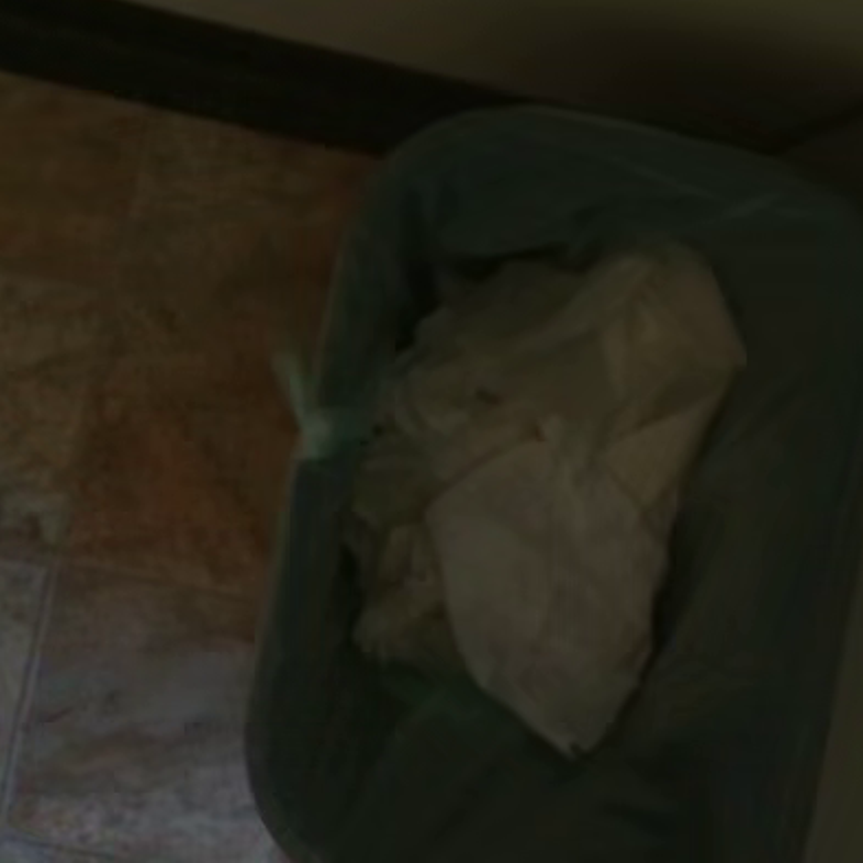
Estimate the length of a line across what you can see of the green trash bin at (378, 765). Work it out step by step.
Physical size ≈ 26.3 cm
Edges: (298, 462), (855, 565)
Size in pixels = √((855 - 298)² + (565 - 462)²) = 566 px
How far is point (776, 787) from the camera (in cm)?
62.9
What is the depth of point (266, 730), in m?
0.608
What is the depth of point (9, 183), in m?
0.983
